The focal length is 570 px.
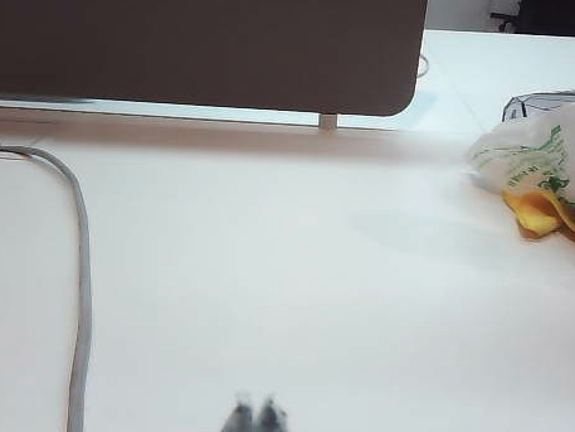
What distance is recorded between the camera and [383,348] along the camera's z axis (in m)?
0.354

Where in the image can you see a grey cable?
(84,310)

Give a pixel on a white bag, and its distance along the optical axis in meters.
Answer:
[558,158], 0.473 meters

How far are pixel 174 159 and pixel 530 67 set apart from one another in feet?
2.312

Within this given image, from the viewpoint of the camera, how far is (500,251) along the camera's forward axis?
17.93 inches

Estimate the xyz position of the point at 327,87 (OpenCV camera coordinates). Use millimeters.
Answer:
(46, -148, 653)

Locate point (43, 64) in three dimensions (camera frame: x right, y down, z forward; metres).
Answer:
(-0.287, -0.178, 0.679)

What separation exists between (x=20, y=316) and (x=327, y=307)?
19.8 centimetres

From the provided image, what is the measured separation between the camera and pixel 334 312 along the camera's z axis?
0.383 metres

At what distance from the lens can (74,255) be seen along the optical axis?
17.30 inches

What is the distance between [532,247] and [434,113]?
333 mm

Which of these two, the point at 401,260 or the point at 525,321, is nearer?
the point at 525,321

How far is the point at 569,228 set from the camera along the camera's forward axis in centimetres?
48.8

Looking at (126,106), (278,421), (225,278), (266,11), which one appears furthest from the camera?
(126,106)

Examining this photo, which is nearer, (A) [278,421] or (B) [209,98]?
(A) [278,421]

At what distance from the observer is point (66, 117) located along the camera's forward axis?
2.309 ft

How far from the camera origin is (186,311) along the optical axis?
0.382m

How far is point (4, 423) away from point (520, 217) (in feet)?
1.332

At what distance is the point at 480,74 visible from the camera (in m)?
0.940
